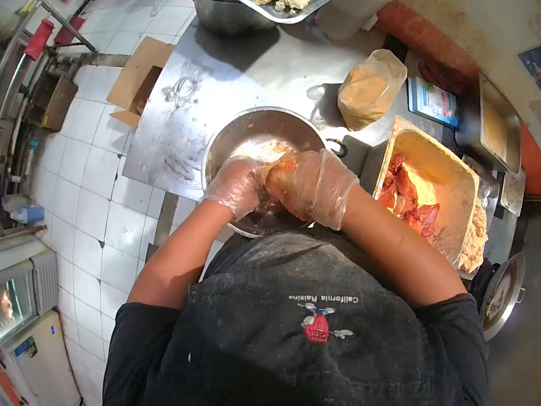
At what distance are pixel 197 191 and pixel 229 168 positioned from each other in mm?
134

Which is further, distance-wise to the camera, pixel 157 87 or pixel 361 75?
pixel 157 87

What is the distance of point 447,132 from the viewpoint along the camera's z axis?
1.825 ft

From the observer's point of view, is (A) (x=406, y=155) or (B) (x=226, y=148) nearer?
(B) (x=226, y=148)

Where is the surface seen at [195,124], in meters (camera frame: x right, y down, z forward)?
(-0.173, -0.178, 0.490)

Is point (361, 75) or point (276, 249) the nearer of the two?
point (276, 249)

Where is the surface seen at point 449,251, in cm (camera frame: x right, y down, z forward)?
(46.0, 12.6, 46.0)

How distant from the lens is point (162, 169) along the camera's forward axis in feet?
1.591

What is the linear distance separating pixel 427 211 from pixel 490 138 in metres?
0.432

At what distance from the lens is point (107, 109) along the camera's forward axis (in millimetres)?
1214

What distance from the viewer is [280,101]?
19.83 inches

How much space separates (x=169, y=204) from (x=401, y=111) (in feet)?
4.349

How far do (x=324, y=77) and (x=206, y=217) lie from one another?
1.464 feet

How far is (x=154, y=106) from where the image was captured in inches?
18.48

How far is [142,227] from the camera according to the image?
1.333 m

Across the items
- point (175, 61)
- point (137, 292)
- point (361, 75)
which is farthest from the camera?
point (175, 61)

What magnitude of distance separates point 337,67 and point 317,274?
1.768 feet

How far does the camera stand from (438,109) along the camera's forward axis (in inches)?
20.76

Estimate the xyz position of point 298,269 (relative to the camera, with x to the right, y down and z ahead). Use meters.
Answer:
(0.032, 0.079, 0.267)

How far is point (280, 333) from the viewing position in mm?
191

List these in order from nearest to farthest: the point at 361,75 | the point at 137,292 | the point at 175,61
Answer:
the point at 137,292
the point at 361,75
the point at 175,61

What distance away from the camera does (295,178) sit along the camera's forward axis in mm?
332

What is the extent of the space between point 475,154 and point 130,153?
1.072m
